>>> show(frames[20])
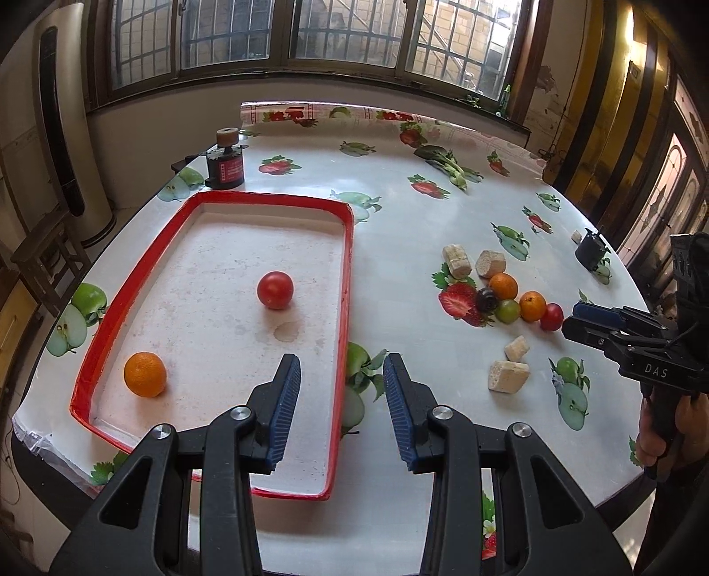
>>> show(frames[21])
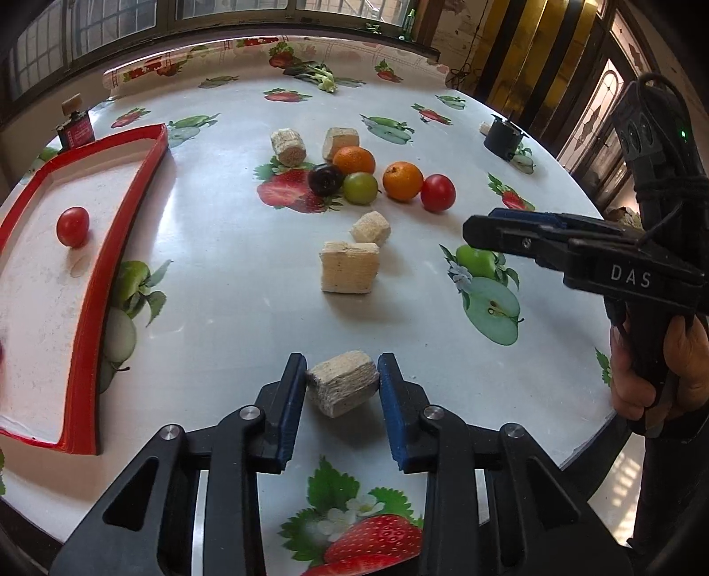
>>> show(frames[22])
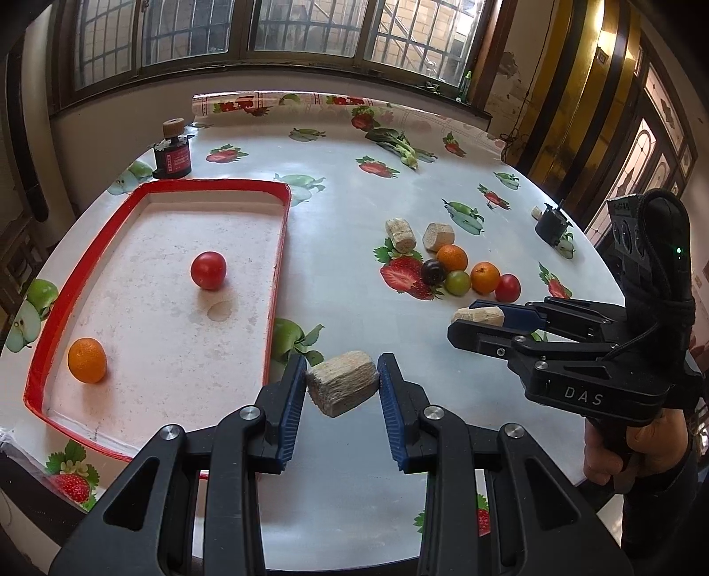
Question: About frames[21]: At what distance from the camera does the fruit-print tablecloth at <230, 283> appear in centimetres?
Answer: ~15.4 cm

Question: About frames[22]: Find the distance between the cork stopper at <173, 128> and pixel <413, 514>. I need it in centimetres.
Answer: ~50.0 cm

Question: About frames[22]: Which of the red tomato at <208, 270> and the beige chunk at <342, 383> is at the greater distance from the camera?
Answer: the red tomato

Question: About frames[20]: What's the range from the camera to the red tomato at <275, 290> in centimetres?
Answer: ~22.2 cm

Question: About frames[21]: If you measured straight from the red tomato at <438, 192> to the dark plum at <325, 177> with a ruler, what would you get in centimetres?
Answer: ~9.4 cm

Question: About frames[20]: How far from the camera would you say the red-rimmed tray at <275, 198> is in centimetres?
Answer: ~31.8 cm

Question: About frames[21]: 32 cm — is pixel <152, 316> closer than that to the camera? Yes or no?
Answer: yes

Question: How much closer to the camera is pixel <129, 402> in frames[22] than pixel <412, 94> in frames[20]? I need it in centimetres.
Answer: 92.6 cm

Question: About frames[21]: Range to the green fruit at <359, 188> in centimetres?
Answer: ~19.9 cm

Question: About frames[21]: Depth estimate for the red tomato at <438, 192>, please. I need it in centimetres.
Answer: ~20.8 cm

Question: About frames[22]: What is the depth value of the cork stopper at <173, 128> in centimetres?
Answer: ~28.5 cm

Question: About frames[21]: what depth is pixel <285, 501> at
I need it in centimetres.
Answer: ~9.5 cm

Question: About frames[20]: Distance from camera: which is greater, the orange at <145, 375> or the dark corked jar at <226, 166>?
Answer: the dark corked jar

